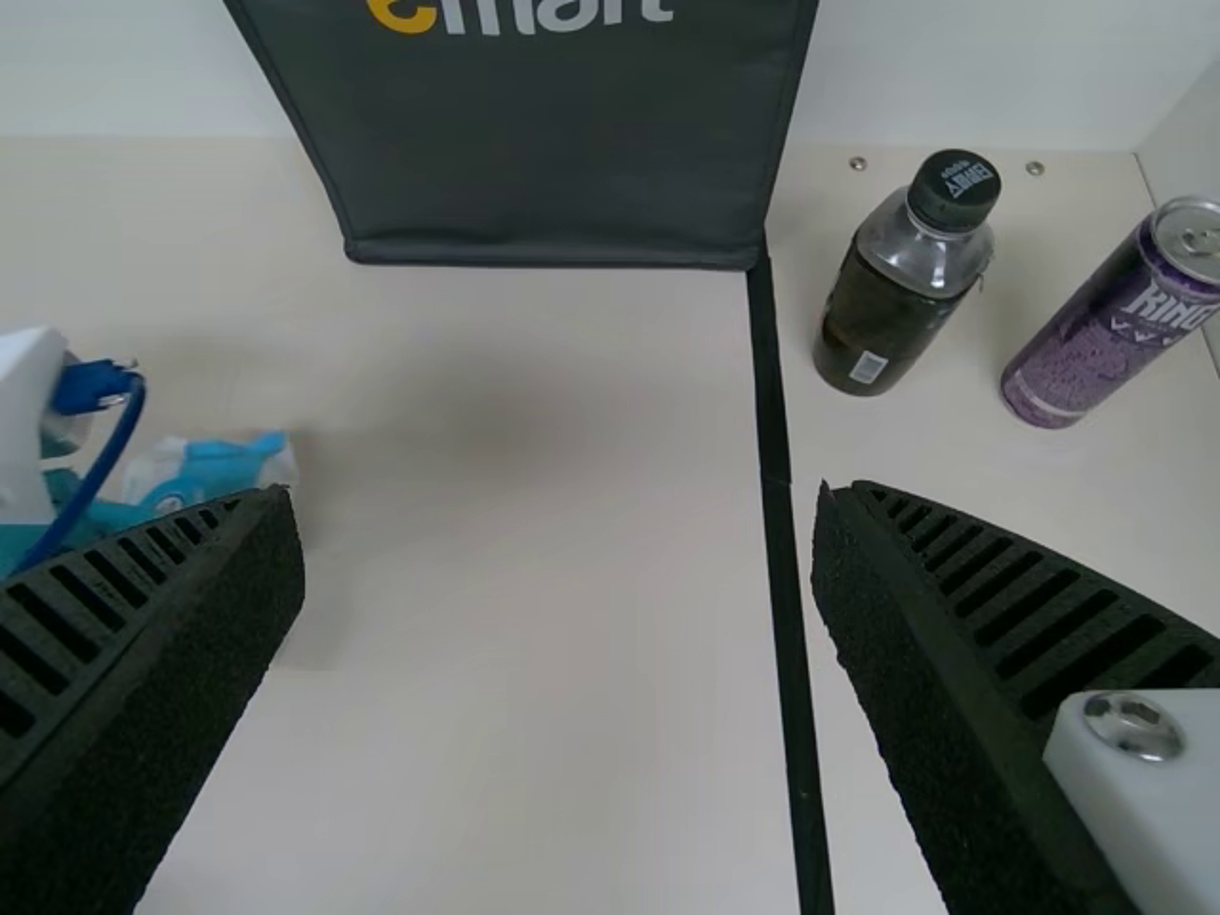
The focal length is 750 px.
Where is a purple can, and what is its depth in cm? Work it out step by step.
Location: (1154, 290)
Edge pixels: (1090, 276), (1157, 357)
Span in the image = √((1157 − 1090)² + (357 − 276)²) = 105 px
Physical span ≈ 5.7 cm
Depth = focal length × physical span / span in the image = 750 × 5.7 / 105 = 40.7 cm
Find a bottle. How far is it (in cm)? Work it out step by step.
Location: (917, 256)
Edge pixels: (857, 233), (956, 308)
Span in the image = √((956 − 857)² + (308 − 233)²) = 124 px
Physical span ≈ 6.7 cm
Depth = focal length × physical span / span in the image = 750 × 6.7 / 124 = 40.5 cm
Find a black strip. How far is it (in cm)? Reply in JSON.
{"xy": [811, 849], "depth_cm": 38.6}
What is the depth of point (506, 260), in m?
0.533
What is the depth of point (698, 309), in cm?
52.7
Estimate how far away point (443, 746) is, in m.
0.404
